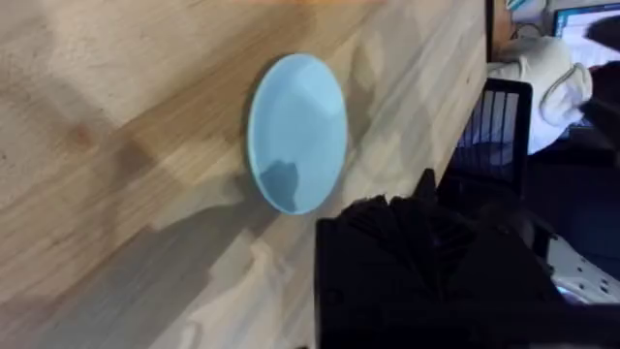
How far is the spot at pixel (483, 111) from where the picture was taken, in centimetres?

About 125.8 cm.

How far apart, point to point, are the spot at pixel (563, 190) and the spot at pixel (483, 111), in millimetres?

About 740 mm.

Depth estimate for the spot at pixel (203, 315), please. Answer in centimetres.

About 20.9 cm.

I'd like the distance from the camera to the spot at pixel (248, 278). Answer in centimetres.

About 23.7 cm.

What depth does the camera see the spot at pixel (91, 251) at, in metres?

About 0.154 m.

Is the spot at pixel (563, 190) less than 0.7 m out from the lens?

No.

